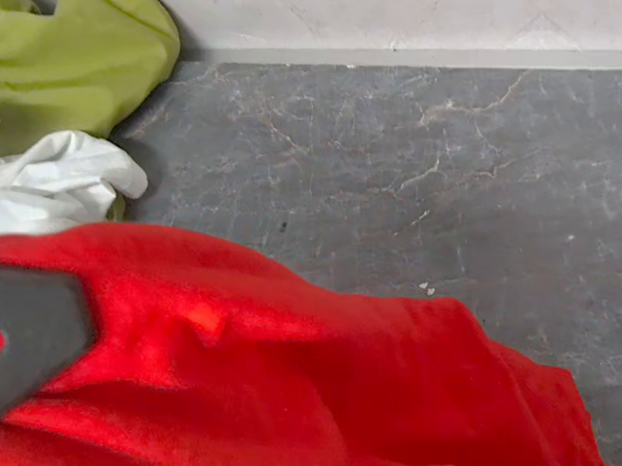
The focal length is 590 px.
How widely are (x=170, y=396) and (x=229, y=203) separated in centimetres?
39.1

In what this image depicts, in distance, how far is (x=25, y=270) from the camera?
134 mm

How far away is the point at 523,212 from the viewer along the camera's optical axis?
416 millimetres

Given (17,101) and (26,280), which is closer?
(26,280)

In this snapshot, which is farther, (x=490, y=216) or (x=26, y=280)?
(x=490, y=216)

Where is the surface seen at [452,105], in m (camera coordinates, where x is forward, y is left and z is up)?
(0.495, -0.123, 0.101)

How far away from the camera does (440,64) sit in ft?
1.74

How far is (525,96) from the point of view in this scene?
474mm

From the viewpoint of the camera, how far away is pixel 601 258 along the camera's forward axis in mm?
374

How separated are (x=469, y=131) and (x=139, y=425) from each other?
40.6 centimetres

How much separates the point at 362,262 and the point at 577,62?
0.818 ft

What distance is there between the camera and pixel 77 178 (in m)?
0.52

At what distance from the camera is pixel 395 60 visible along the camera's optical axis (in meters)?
0.56

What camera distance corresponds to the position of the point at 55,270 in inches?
5.45

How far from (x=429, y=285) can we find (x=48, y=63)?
395 millimetres

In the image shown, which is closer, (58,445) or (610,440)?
(58,445)

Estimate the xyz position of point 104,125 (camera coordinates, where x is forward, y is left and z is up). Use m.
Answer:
(0.584, 0.174, 0.086)
